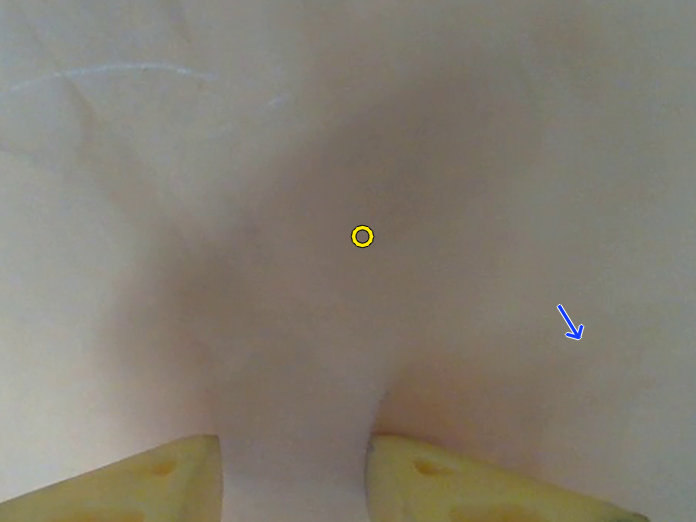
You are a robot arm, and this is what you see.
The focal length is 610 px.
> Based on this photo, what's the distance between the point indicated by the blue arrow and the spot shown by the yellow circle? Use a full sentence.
The straight-line distance between the point indicated by the blue arrow and the spot shown by the yellow circle is 3.2cm.
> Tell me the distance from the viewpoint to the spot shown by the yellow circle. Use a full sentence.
The spot shown by the yellow circle has a depth from the camera of 8.0cm.
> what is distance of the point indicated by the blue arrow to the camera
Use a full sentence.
From the lens, the point indicated by the blue arrow is about 8.4cm away.
